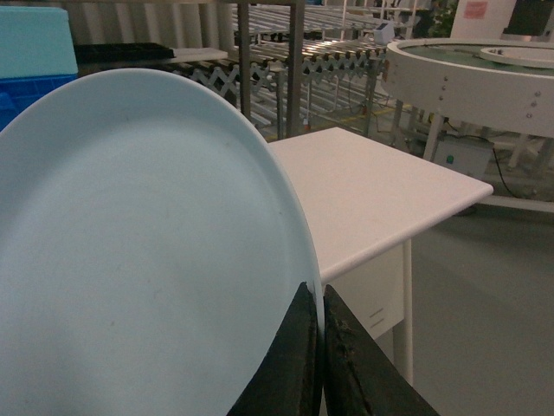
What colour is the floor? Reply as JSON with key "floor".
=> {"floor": "grey"}
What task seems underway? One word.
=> Carrying
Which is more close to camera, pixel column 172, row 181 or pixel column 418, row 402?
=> pixel column 418, row 402
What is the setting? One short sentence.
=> It looks like an indoor industrial or lab space with roller conveyors.
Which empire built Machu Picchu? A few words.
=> The Inca Empire
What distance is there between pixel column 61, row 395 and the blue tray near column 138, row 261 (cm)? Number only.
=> 5.6
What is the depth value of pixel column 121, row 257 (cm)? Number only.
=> 13.7
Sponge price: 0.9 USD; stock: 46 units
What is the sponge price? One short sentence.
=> The sponge price is 0.9 USD.
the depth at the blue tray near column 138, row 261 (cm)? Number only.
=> 13.4
